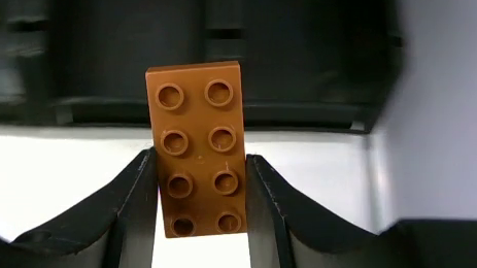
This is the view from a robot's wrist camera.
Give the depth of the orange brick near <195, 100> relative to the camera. 0.131 m
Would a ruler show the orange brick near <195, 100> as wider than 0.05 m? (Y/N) N
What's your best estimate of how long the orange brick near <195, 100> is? 0.059 m
